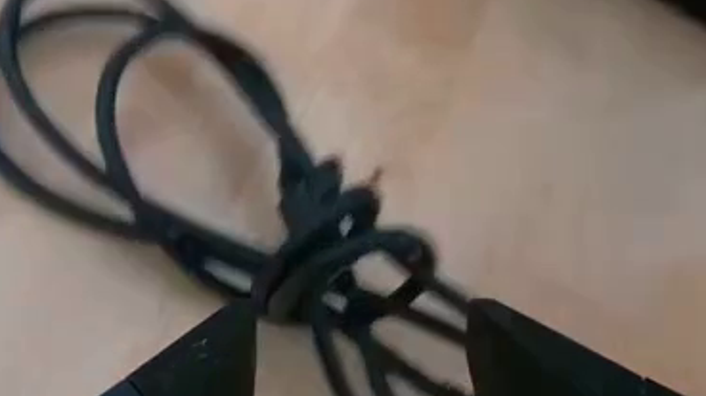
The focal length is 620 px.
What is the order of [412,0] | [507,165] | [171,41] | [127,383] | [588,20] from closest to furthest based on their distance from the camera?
[127,383] → [171,41] → [507,165] → [412,0] → [588,20]

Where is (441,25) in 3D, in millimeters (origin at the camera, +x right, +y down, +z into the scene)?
(34, -67, 250)

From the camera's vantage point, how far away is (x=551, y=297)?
0.20m

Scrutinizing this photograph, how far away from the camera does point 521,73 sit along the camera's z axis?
0.828 ft

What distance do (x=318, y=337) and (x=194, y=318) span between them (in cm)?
3.2

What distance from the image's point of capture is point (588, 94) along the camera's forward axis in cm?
26.1

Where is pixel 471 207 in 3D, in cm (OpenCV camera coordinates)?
(3.8, 0.3, 20.7)

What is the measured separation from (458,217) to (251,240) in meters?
0.07

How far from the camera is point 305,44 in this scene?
0.715 ft

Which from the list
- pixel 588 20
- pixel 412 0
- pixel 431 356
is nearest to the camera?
pixel 431 356

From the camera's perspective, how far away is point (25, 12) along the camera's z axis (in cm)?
18.1

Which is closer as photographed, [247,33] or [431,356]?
[431,356]

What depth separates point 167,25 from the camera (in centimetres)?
18.1

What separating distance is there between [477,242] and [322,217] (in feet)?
0.25

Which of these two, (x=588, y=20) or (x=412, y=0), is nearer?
(x=412, y=0)

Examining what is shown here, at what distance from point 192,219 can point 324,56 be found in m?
0.09

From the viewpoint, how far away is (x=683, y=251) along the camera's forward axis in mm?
233

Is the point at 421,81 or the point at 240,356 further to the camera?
the point at 421,81

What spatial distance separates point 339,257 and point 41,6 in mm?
126

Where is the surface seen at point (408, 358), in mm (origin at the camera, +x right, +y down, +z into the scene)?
(15, 44, 170)

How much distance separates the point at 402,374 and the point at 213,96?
101mm

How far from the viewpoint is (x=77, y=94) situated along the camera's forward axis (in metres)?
0.17

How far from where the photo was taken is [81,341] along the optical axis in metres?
0.14
